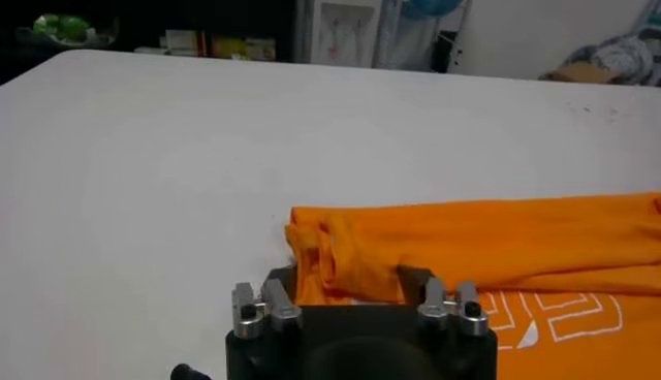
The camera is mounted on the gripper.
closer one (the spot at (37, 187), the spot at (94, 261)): the spot at (94, 261)
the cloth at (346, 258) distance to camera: 25 cm
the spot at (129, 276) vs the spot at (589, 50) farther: the spot at (589, 50)
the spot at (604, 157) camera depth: 43 cm
